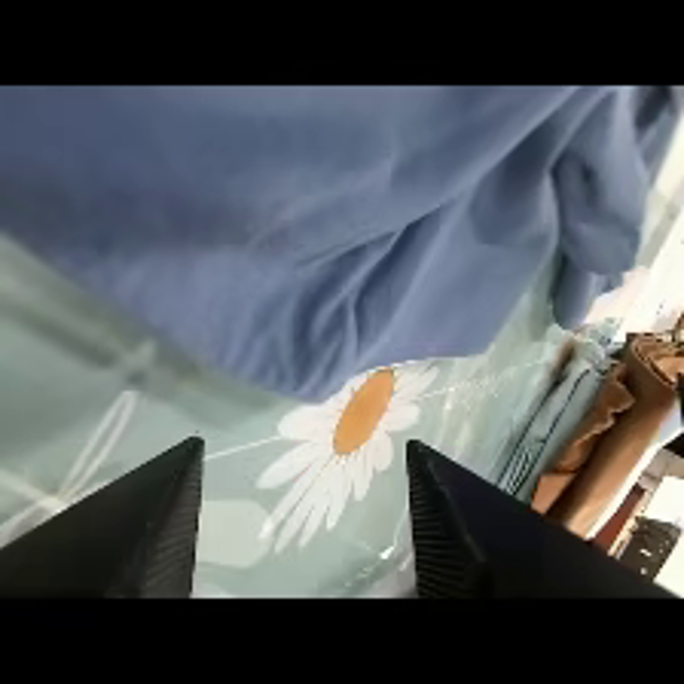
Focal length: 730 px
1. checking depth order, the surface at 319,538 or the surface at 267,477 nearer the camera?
That's the surface at 267,477.
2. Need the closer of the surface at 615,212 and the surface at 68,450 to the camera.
the surface at 68,450
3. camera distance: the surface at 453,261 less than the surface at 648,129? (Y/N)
Y
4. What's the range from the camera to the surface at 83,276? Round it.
The surface at 83,276 sits about 14 cm away.
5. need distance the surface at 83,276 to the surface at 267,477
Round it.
Looks like 12 cm.
